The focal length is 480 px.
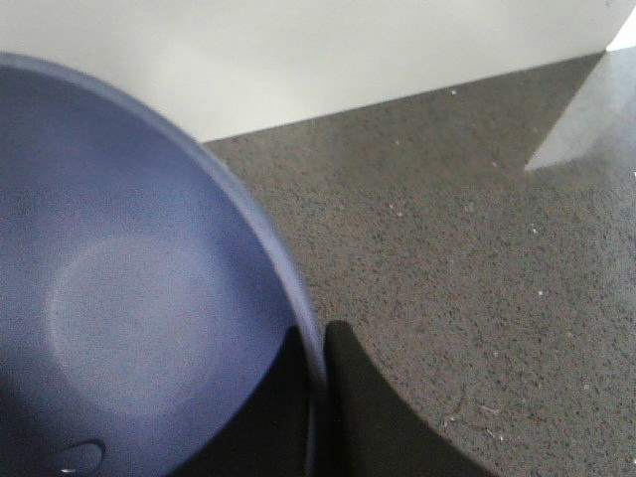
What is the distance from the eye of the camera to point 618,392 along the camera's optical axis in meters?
0.37

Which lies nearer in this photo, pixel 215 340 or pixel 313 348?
pixel 313 348

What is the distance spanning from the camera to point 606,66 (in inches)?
19.80

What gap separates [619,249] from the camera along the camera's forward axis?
41.6 centimetres

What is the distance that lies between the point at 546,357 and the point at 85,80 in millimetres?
376

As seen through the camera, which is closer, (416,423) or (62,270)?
(416,423)

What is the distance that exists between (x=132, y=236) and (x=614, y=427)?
369mm

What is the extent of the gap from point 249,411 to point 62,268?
0.322 feet

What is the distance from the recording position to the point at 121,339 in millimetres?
147

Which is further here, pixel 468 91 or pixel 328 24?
pixel 468 91

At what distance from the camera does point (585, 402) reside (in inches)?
14.29

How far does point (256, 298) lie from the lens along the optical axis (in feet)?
0.44

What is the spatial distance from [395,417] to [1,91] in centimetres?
11.1

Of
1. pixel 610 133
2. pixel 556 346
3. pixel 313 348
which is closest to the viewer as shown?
pixel 313 348

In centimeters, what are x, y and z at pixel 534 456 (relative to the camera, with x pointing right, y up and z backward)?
(15.1, -16.2, -34.8)

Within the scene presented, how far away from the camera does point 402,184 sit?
447mm

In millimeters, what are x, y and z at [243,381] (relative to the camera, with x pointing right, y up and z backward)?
(-22, -44, -139)

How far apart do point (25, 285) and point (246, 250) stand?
0.07 metres

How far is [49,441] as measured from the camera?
0.15 m

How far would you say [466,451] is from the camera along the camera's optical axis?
35.1 centimetres

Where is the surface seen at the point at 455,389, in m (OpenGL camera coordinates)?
(0.101, -0.122, -0.370)

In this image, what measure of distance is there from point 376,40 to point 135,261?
0.34m

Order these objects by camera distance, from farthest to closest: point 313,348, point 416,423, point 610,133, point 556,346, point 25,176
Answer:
1. point 610,133
2. point 556,346
3. point 25,176
4. point 313,348
5. point 416,423
